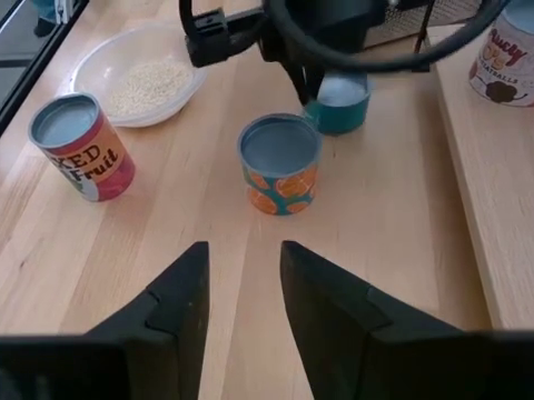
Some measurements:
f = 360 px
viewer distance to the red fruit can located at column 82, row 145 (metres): 0.30
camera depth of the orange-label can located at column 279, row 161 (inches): 11
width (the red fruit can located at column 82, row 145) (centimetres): 6
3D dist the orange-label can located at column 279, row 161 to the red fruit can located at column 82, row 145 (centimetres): 16
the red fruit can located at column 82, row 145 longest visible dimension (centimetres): 10
